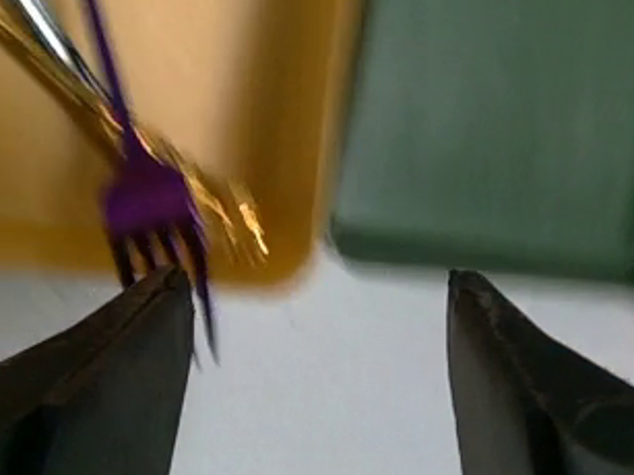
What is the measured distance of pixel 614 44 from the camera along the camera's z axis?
0.327 m

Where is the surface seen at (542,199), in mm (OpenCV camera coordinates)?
(93, -16, 331)

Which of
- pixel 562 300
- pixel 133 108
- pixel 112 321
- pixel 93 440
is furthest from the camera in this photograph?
pixel 562 300

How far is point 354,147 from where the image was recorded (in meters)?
0.295

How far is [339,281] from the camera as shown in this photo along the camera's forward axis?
0.307 metres

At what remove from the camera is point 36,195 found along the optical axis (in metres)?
0.258

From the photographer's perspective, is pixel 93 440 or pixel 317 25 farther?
pixel 317 25

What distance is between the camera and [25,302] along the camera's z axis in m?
0.267

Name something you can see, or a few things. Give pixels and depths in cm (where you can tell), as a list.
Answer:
- green box (548,44): 31.5 cm
- purple fork (145,199)

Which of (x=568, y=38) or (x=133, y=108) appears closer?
(x=133, y=108)

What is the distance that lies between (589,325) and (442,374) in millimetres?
75

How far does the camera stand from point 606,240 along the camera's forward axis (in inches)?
13.70

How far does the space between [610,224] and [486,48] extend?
100 mm

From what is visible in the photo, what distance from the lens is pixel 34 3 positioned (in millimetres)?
242

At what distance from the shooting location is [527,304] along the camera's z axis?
34.3cm

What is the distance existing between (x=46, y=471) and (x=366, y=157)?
0.227 metres

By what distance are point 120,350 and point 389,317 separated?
0.725ft

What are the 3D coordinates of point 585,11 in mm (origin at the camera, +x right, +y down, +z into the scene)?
(108, -91, 318)
